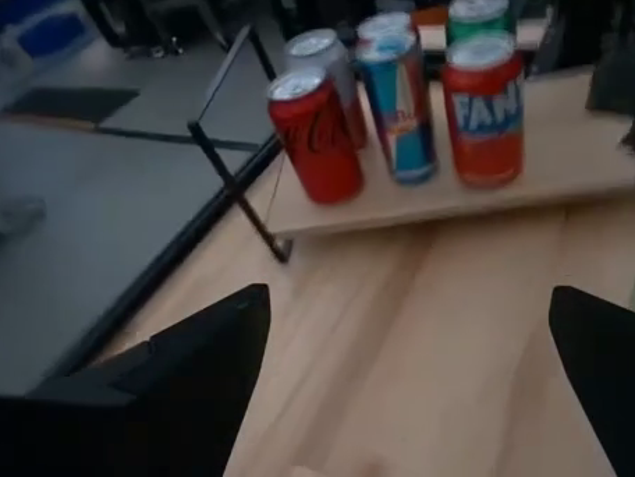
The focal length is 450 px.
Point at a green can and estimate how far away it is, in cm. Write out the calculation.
Location: (479, 9)
Endpoints: (448, 21), (509, 9)
Size in pixels = sqrt((509 - 448)^2 + (21 - 9)^2) = 62 px
True size: about 5.5 cm
Distance from the camera = focal length * true size / size in pixels = 450 * 5.5 / 62 = 39.9 cm
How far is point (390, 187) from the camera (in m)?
0.457
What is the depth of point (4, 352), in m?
1.750
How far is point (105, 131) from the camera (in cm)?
303.9
